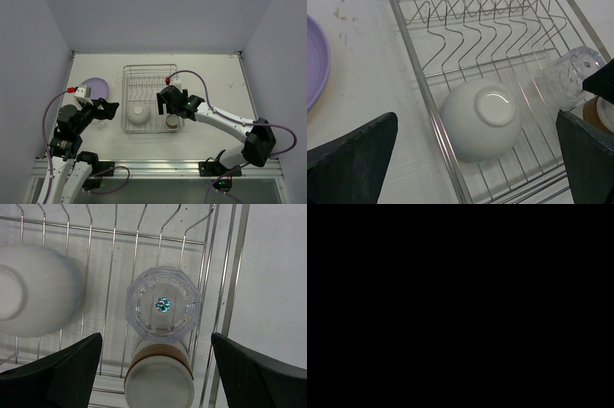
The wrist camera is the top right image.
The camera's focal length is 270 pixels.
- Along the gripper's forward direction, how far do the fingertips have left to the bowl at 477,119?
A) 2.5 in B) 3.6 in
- B
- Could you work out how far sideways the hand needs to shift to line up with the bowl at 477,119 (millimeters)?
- 13 mm to the left.
